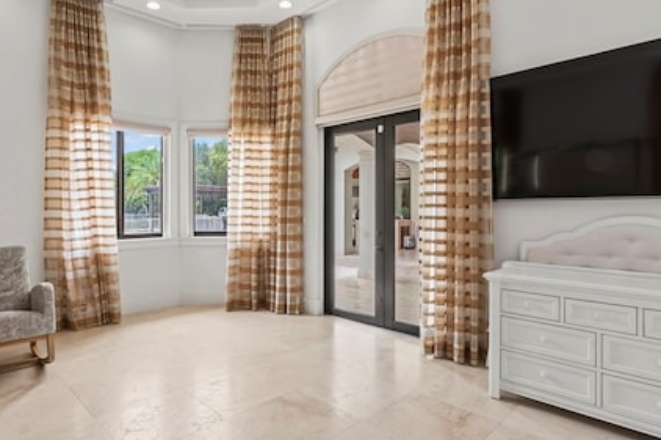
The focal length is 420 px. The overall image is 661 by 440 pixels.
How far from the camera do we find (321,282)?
5.09 m

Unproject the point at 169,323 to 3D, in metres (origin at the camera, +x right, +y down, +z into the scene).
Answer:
(-1.78, 1.13, 4.56)

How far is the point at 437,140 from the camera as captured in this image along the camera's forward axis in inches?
142

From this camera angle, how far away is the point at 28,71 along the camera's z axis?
4068 mm

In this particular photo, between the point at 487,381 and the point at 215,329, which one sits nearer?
the point at 487,381

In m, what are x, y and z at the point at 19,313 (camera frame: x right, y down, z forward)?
(-2.41, 0.73, 3.12)

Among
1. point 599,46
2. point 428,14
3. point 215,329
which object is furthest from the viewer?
point 215,329

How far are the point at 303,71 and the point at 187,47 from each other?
5.20ft

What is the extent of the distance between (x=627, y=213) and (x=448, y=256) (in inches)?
47.7

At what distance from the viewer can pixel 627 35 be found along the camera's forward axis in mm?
2886

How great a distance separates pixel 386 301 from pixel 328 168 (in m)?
1.68

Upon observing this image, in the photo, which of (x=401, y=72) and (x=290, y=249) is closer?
(x=401, y=72)

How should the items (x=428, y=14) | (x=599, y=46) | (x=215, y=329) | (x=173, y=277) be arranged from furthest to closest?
(x=173, y=277) > (x=215, y=329) > (x=428, y=14) > (x=599, y=46)

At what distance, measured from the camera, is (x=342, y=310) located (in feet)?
16.3

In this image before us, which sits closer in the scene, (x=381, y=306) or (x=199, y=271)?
(x=381, y=306)

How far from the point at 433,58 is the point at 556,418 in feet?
9.14

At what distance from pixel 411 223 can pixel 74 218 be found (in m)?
3.46

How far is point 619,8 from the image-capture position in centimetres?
292

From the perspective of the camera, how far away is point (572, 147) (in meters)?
3.05

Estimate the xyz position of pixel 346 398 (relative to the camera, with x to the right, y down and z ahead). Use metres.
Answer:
(0.10, 1.18, 2.85)

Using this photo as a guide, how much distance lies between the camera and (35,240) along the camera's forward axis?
164 inches

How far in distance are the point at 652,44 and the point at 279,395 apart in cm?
322

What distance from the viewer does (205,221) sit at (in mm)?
5574
